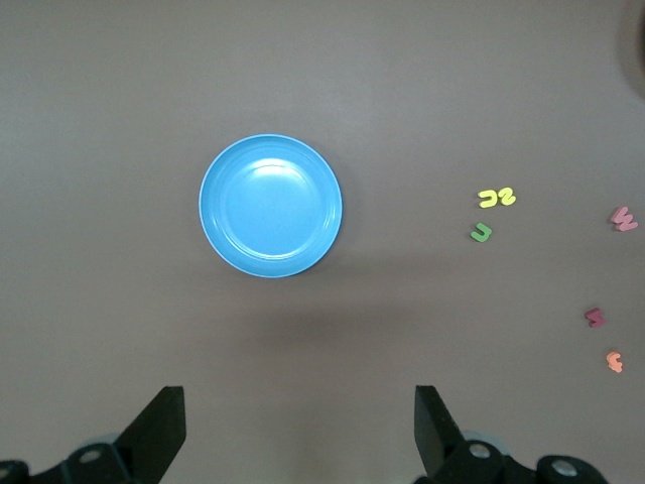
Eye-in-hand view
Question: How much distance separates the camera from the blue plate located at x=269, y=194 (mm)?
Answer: Approximately 552 millimetres.

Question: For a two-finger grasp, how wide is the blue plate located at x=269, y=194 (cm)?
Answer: About 19.5 centimetres, judging by the image.

